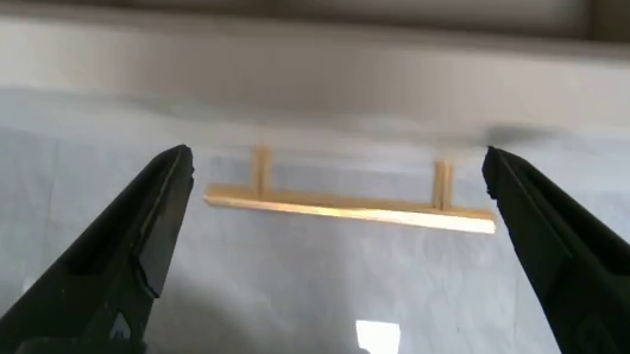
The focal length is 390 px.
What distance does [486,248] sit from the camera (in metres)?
0.625

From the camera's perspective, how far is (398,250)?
2.075 feet

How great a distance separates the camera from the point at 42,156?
0.728m

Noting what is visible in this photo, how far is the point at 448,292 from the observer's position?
0.631 m

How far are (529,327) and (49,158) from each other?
894 millimetres

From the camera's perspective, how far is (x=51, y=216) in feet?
2.341

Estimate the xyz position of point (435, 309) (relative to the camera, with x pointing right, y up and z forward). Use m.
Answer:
(0.194, -0.214, 0.633)

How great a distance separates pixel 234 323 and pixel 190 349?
0.089 metres

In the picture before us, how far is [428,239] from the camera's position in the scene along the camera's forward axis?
24.74 inches

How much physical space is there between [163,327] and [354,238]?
35.5 centimetres

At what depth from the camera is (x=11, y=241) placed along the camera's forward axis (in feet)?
2.348

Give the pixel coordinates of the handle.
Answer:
(348, 207)

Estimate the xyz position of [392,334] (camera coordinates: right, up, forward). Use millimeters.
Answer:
(126, -256, 639)

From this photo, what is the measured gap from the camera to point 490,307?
0.627 meters

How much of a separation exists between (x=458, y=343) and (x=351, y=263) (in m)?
0.215
